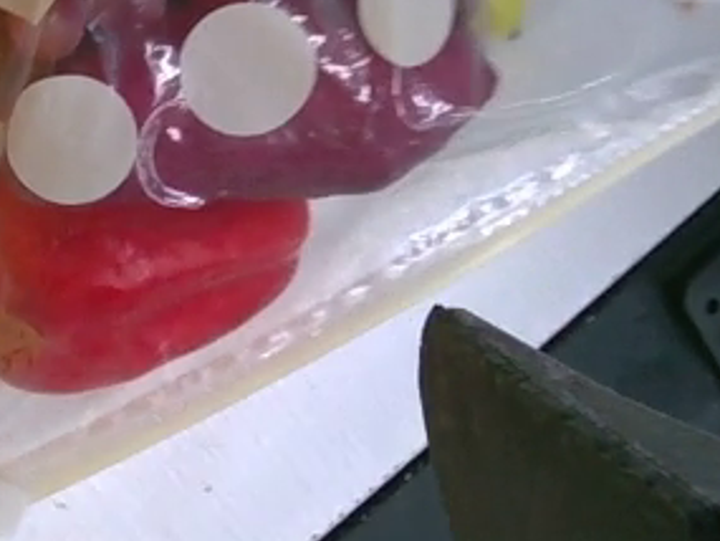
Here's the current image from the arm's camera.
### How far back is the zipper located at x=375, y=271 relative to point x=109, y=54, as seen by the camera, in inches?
The zipper located at x=375, y=271 is farther by 3.1 inches.

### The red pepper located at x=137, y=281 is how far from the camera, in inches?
It's roughly 9.7 inches from the lens.

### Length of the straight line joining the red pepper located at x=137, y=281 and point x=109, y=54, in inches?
Roughly 2.1 inches in a straight line.

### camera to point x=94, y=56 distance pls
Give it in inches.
About 8.6 inches from the camera.

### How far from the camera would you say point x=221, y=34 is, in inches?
8.8 inches.

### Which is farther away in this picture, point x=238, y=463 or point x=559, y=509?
point x=238, y=463

